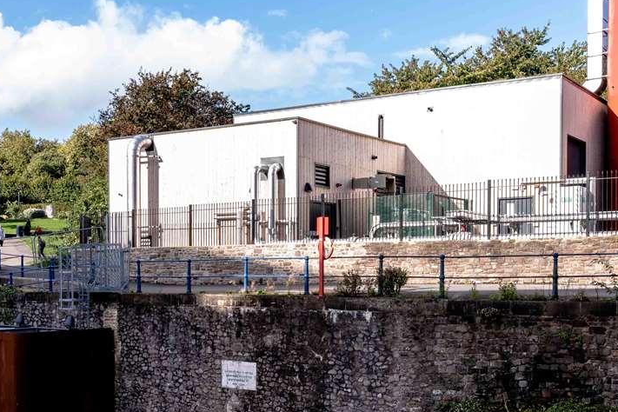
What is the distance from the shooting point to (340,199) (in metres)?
27.0

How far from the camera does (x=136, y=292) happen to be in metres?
20.1

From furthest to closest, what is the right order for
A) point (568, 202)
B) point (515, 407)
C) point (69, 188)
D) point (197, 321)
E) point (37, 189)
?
point (37, 189) → point (69, 188) → point (568, 202) → point (197, 321) → point (515, 407)

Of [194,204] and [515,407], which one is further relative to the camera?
[194,204]

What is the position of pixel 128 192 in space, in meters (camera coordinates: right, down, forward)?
(-6.41, -0.47, 29.04)

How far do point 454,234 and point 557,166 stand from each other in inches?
227

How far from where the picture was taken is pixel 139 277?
2057 centimetres

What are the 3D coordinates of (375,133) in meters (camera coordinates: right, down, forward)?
(2.36, -2.68, 31.15)

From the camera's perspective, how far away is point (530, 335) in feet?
48.1

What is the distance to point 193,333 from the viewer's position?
60.5 feet

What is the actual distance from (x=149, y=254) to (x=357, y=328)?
11430mm

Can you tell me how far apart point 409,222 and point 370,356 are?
8.76 metres

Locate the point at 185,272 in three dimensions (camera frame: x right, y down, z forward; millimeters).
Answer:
(-3469, 1856, 23142)

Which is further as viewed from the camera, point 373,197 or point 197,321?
point 373,197

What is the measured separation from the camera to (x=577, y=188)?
2513 centimetres

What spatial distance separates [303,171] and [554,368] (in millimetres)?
12492

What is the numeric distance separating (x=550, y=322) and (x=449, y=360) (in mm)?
1822

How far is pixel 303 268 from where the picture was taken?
22.0 m

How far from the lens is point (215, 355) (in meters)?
18.0

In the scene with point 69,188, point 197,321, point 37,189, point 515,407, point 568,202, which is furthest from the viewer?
point 37,189

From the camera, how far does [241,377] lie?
17.6m

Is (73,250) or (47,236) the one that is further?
(47,236)

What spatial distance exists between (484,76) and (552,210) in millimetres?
21147
